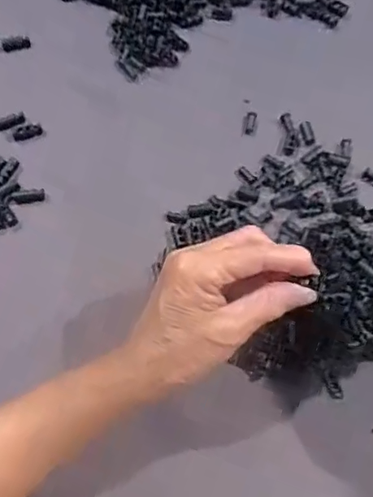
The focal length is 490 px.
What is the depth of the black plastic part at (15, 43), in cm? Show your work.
Edge pixels: (0, 46), (30, 41)
Actual span ≈ 2.7 cm
Span in the image = √((30 - 0)² + (46 - 41)²) = 30 px
Depth = focal length × actual span / span in the image = 490 × 2.7 / 30 = 44.1 cm
